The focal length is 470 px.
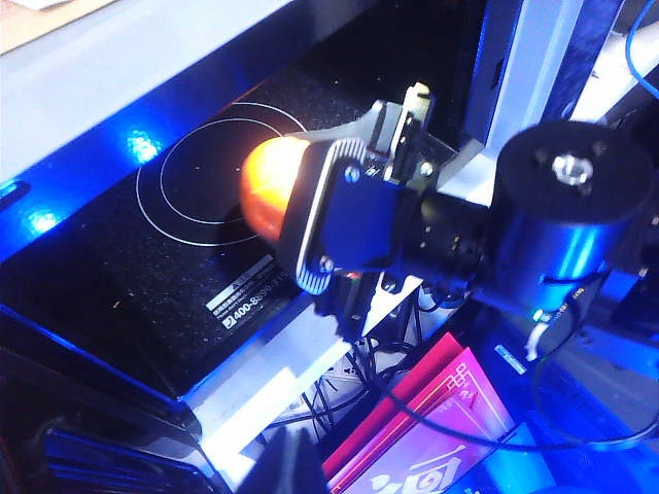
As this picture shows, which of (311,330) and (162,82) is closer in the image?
(162,82)

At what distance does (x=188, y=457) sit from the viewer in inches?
11.09

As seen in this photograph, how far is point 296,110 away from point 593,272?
31.2cm

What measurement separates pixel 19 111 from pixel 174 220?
246 mm

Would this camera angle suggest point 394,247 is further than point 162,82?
Yes

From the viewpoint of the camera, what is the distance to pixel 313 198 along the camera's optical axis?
216 mm

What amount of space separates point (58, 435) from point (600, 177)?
239 millimetres

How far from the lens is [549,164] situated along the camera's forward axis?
0.212 m

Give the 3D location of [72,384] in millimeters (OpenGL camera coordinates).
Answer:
(-115, -59, -204)

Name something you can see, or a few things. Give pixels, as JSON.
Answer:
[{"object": "white rings", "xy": [221, 175]}]

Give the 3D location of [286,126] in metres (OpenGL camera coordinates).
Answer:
(-0.048, 0.114, -0.435)

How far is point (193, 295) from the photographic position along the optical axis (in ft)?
1.164

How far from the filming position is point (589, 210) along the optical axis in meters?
0.196

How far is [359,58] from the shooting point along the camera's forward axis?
0.425 meters

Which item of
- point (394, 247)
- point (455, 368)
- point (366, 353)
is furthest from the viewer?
point (366, 353)

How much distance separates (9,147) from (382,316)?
0.320m

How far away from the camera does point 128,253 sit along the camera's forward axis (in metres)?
0.379

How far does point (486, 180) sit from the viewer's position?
1.441 ft
